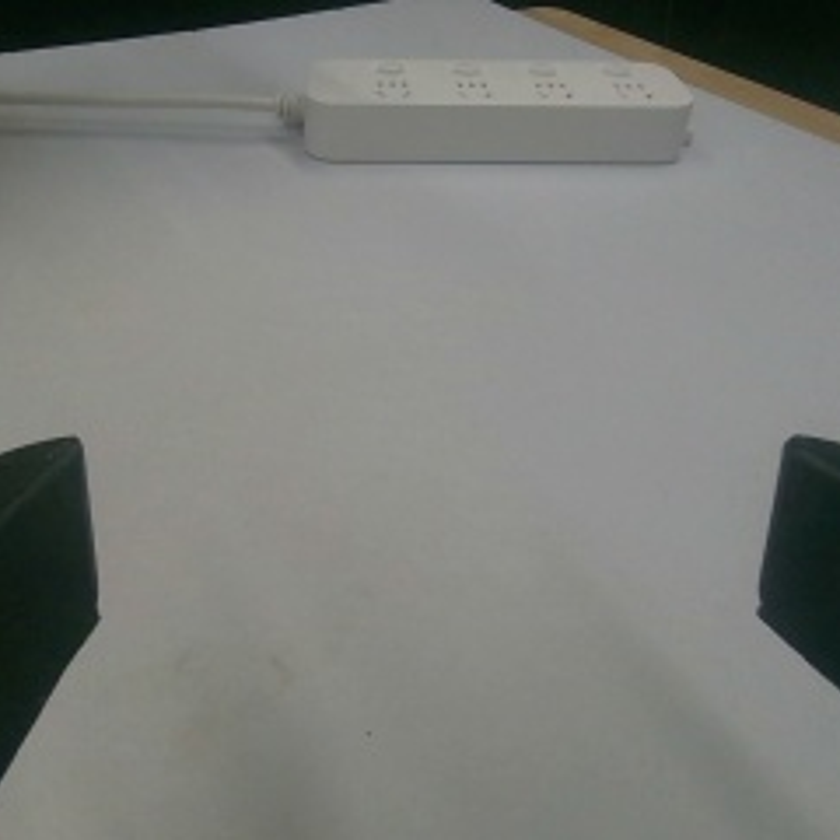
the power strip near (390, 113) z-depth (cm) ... 37.8
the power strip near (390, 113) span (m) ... 0.193
